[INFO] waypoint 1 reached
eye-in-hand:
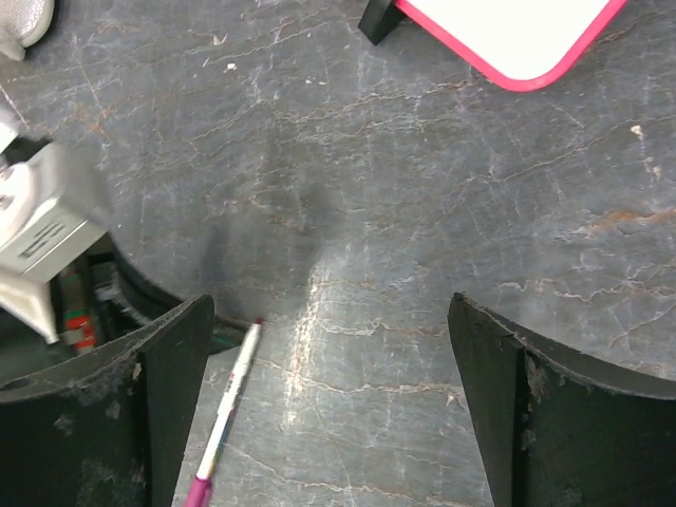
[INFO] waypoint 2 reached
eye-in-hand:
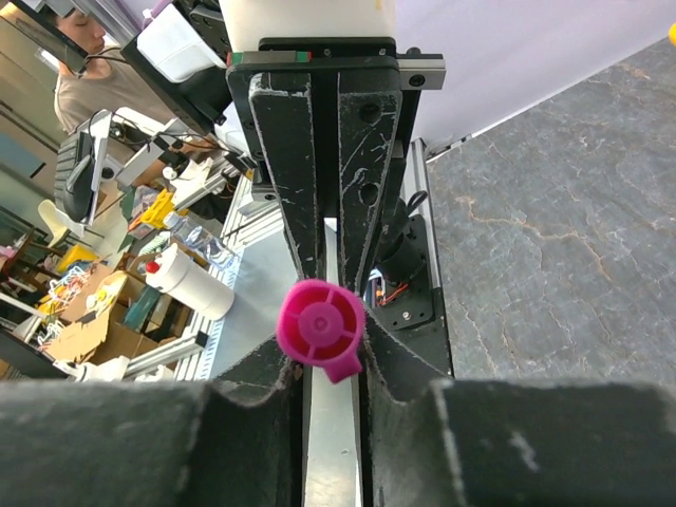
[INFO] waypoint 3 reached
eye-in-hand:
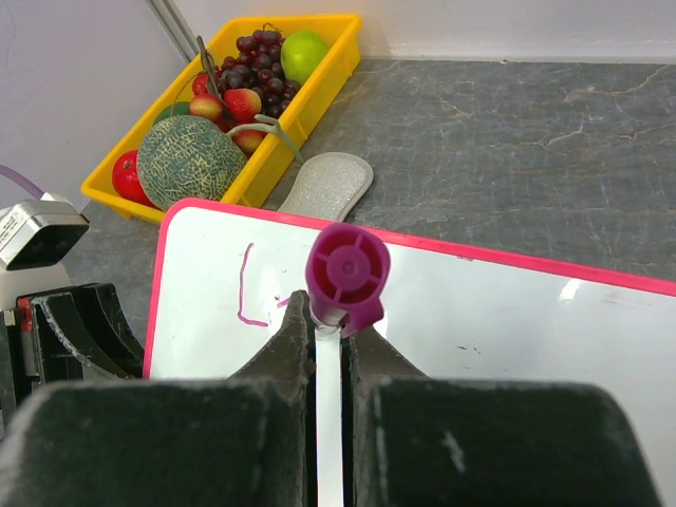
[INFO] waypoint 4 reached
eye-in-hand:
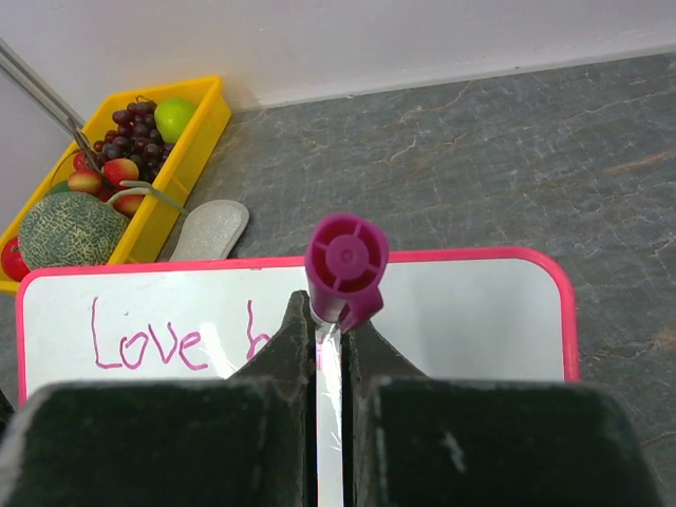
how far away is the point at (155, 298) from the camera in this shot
25.1 cm
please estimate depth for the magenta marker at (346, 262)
6.2 cm
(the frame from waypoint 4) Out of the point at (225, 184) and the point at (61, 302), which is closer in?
the point at (61, 302)
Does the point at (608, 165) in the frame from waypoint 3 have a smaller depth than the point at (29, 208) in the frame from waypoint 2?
yes
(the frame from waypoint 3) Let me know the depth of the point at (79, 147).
66.3 cm
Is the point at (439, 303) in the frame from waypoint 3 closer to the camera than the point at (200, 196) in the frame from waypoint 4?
yes
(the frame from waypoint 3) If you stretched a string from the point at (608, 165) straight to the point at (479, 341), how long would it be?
30.8 cm
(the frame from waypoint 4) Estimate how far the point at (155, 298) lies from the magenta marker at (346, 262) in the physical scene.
22.2 cm
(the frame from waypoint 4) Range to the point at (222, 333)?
23.7 cm
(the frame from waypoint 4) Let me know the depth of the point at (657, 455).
26.7 cm
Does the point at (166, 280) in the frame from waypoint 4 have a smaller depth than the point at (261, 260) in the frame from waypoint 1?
yes
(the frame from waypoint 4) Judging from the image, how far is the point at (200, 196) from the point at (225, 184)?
4.0 cm
